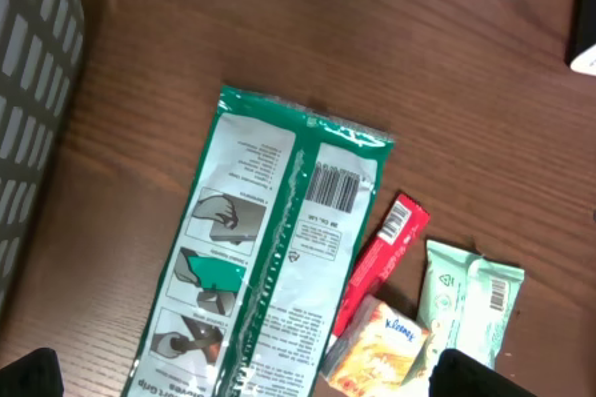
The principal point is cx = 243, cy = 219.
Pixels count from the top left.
Q: Where in 3D space is the green packet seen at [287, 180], relative to the camera? Use the camera axes x right, y down, z forward and give the answer in inches.
A: (1.3, -1.1, 12.8)
Q: Where does the barcode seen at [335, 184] lie, in inches, relative to the point between the gripper's closed fingertips? Use camera axes x right, y down, z forward.
A: (2.7, -2.4, 9.2)
